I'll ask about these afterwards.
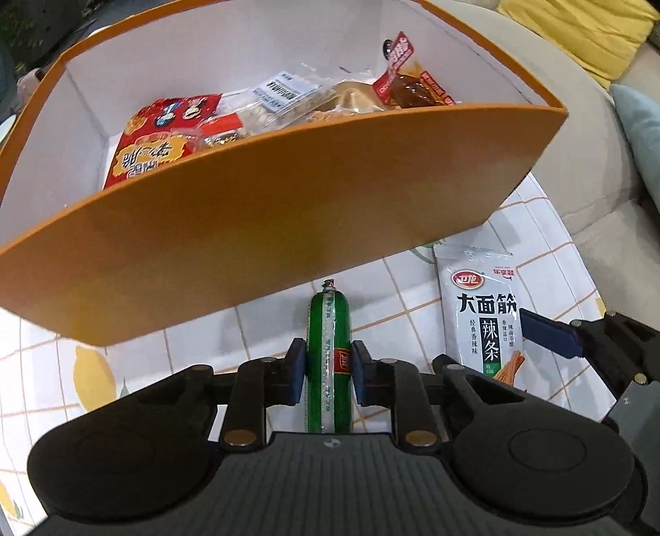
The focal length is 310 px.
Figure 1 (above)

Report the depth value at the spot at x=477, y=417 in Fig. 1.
roughly 0.064 meters

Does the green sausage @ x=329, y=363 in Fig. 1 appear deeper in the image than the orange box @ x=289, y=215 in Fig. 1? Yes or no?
yes

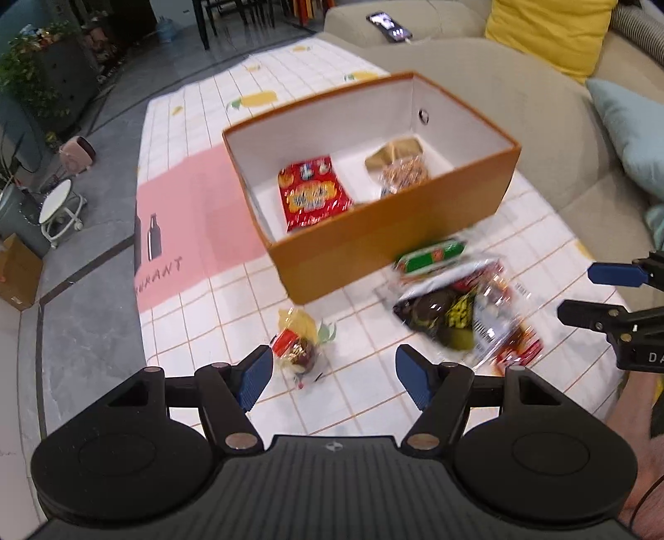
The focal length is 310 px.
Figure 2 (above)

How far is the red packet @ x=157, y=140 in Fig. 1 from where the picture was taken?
roughly 0.187 meters

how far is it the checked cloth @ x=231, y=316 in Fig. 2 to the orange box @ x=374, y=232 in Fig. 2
roughly 0.184 meters

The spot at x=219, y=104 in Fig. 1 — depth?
roughly 0.235 meters

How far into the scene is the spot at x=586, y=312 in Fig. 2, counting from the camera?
roughly 0.149 meters

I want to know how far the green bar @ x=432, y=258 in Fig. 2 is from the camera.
roughly 0.328 meters

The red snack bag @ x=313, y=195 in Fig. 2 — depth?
roughly 0.378 meters

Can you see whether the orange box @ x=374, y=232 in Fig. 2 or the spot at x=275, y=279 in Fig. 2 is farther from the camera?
the spot at x=275, y=279 in Fig. 2

